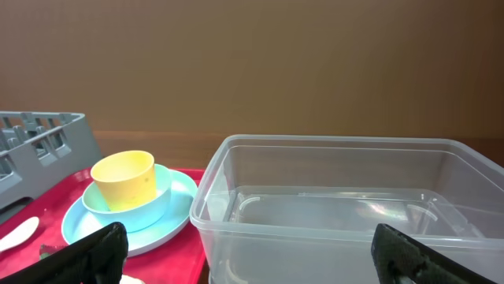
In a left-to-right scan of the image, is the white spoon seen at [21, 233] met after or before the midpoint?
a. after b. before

b. before

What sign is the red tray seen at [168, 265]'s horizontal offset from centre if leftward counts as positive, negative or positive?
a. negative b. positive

b. positive

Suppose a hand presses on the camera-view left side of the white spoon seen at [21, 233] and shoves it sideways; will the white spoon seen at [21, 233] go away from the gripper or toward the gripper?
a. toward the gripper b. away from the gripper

a. toward the gripper

